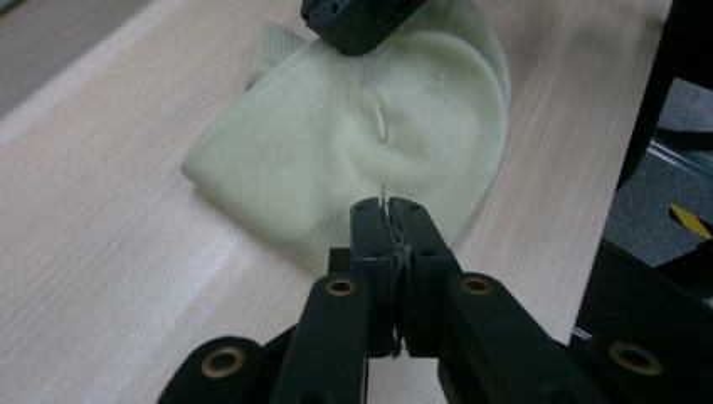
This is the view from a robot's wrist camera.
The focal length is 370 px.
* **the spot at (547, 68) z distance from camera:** 16 centimeters.
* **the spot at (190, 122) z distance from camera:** 13 centimeters.
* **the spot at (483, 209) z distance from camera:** 13 centimeters.
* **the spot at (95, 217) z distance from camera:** 11 centimeters.
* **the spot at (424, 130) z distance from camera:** 13 centimeters.
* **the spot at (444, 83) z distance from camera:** 13 centimeters.
